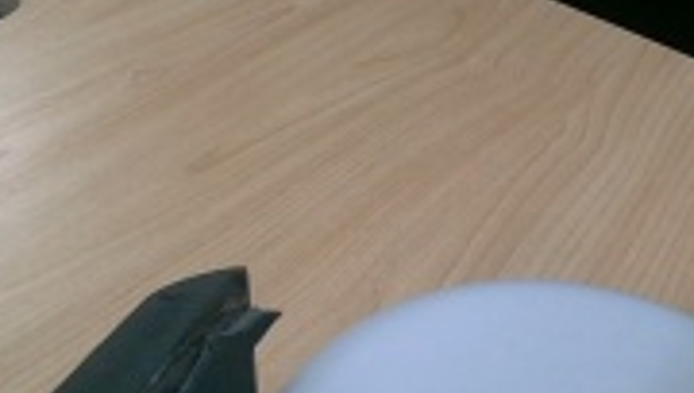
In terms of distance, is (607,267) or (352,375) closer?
(352,375)

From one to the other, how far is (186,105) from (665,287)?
204 mm

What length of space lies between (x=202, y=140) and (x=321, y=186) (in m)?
0.052

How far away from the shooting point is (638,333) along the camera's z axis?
0.348 ft

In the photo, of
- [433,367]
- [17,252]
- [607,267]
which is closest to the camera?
[433,367]

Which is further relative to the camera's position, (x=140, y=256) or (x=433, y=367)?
(x=140, y=256)

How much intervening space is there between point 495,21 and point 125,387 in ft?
1.411

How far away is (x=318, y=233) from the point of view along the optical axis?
0.302 m

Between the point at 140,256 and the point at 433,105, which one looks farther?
the point at 433,105

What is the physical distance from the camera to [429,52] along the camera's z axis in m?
0.428

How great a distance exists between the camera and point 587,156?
0.371 meters

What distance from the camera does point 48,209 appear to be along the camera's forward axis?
0.961 ft

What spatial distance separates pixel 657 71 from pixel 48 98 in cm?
30.8

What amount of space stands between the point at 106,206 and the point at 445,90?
0.563 ft

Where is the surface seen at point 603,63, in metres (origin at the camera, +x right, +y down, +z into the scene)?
(0.140, -0.072, 0.448)

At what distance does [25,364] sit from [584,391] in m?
0.186

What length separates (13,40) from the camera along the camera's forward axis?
1.239 feet

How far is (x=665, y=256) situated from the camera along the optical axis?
1.046ft

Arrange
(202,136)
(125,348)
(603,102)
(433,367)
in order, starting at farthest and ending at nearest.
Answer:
(603,102) > (202,136) > (433,367) > (125,348)

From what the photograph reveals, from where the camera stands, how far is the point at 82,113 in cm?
34.2

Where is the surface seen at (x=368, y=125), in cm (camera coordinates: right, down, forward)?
(1.0, -3.0, 36.4)

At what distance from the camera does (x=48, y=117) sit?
335mm

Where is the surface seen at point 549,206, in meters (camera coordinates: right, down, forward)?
(0.083, 0.004, 0.335)
